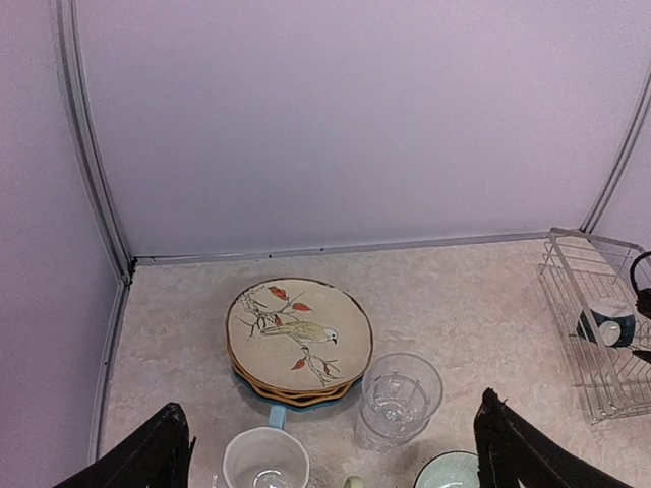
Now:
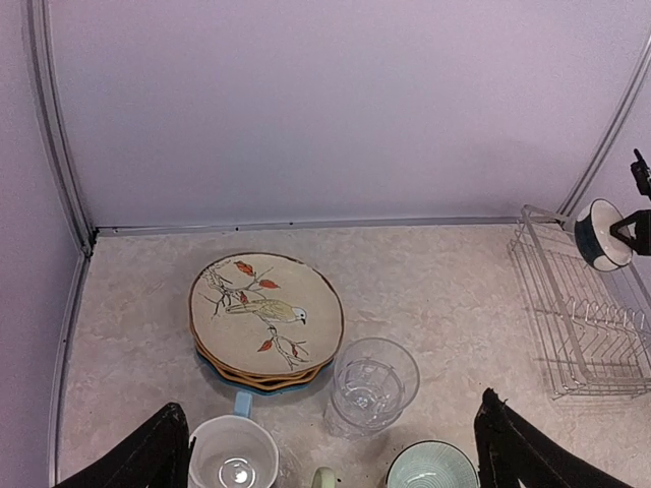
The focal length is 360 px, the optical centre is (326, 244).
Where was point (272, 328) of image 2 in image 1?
[304, 348]
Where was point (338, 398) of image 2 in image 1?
[367, 411]
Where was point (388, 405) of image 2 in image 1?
[415, 417]
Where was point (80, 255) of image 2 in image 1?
[120, 283]
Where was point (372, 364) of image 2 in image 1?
[399, 379]
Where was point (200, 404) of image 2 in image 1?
[237, 420]
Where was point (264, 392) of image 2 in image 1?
[298, 409]
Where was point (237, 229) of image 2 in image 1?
[270, 256]
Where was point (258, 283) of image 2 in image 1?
[291, 306]
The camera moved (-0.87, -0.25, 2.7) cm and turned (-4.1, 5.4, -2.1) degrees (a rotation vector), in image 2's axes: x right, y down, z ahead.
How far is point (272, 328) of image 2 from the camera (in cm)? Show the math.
In image 1: (304, 348)
Lens distortion: small
Corrected for the turn = (304, 348) rotated by (4.1, -5.4, 2.1) degrees = (267, 320)
Shift in y = 320 − 328 = -8 px, too small to triangulate
Depth ≈ 43.4 cm
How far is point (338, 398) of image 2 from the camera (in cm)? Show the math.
In image 1: (367, 411)
Lens distortion: too large to triangulate
Depth ≈ 34.2 cm
